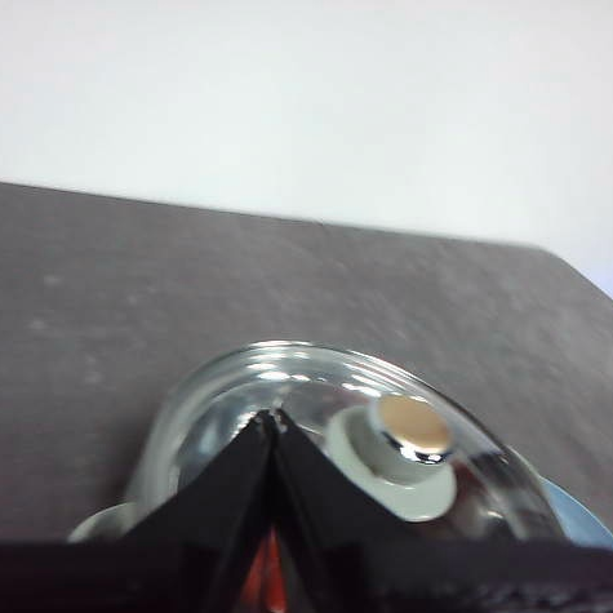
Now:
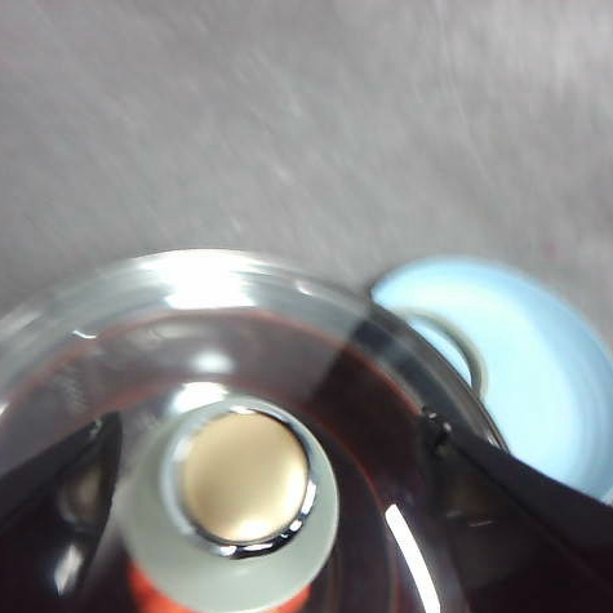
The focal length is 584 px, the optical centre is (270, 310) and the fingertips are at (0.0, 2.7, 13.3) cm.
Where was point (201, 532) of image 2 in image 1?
[393, 440]
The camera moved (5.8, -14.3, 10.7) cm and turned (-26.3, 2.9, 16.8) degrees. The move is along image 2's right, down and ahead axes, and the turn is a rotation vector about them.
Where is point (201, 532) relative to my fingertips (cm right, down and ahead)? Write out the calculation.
Same point in image 1: (393, 440)
Lens distortion: small
With the camera's turn undone = (393, 440) rotated by (26.3, -2.9, -16.8) degrees = (357, 133)
Parallax in y = 133 - 532 = -399 px
Pixels from centre = 133 - 310 = -177 px
Depth = (focal length * move down - pixels from centre * move ahead) / parallax = (584 * (-14.3) - (-177) * 10.7) / (-399) = (-8351.2 - (-1893.9)) / (-399) = -6457.3 / (-399) = 16.2 cm
Right of the camera = (x - centre x) * depth / focal length = (201 - 270) * 16.2 / 584 = -1.9 cm
Down from the camera = (y - centre y) * depth / focal length = (532 - 310) * 16.2 / 584 = 6.2 cm
From the fingertips = (right, down, depth) - fingertips = (-1.9, 6.2, 16.2) - (0.0, 2.7, 13.3) = (-1.9, 3.5, 2.9) cm
Between the fingers? no
